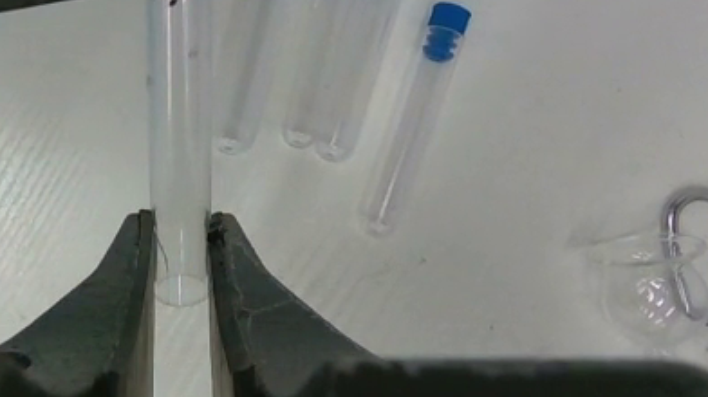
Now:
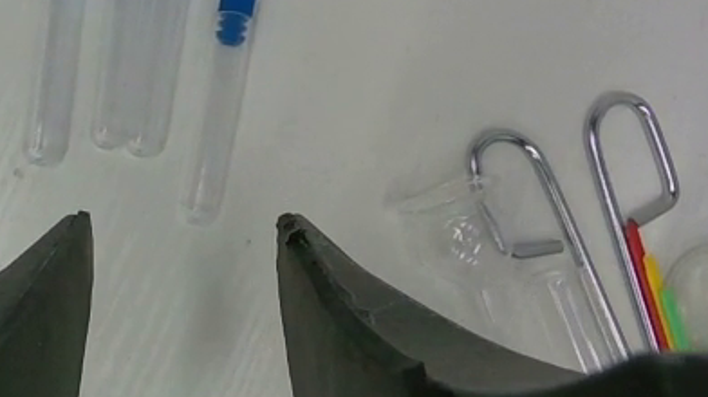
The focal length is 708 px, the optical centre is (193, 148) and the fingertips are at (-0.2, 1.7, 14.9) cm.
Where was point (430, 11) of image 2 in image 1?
[650, 53]
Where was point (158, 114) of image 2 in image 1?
[351, 120]
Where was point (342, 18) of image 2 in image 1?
[554, 48]
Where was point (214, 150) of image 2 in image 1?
[402, 164]
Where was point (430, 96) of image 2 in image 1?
[635, 143]
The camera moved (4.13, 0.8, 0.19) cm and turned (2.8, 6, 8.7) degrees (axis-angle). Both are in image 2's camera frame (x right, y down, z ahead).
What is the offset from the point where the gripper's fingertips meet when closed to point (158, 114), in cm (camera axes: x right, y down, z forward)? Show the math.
Same point in image 1: (351, 120)
Lens distortion: small
Without the rotation = (351, 120) rotated by (-2.8, -6, -8.7) degrees = (271, 137)
Parallax in x = 271 - 158 = 113 px
Pixels from centre = 271 - 193 = 78 px
Depth = (focal length * move right - pixels from centre * move ahead) / parallax = (708 * 4.13 - 78 * 0.19) / 113 = (2924.04 - 14.82) / 113 = 2909.22 / 113 = 25.7 cm
Right of the camera = (x - centre x) * depth / focal length = (158 - 193) * 25.7 / 708 = -1.3 cm
Down from the camera = (y - centre y) * depth / focal length = (114 - 148) * 25.7 / 708 = -1.2 cm
From the fingertips = (right, down, depth) - fingertips = (-1.3, -1.2, 25.7) - (-0.2, 1.7, 14.9) = (-1.1, -2.9, 10.8) cm
Between the fingers? no
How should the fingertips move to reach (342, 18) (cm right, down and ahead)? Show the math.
Same point in image 1: (554, 48)
Lens distortion: small
Without the rotation = (554, 48) rotated by (-2.8, -6, -8.7) degrees = (448, 41)
Parallax in x = 448 - 342 = 106 px
Pixels from centre = 448 - 193 = 255 px
Depth = (focal length * move right - pixels from centre * move ahead) / parallax = (708 * 4.13 - 255 * 0.19) / 106 = (2924.04 - 48.45) / 106 = 2875.59 / 106 = 27.1 cm
Right of the camera = (x - centre x) * depth / focal length = (342 - 193) * 27.1 / 708 = 5.7 cm
Down from the camera = (y - centre y) * depth / focal length = (18 - 148) * 27.1 / 708 = -5.0 cm
From the fingertips = (right, down, depth) - fingertips = (5.7, -5.0, 27.1) - (-0.2, 1.7, 14.9) = (5.9, -6.7, 12.2) cm
Between the fingers? no
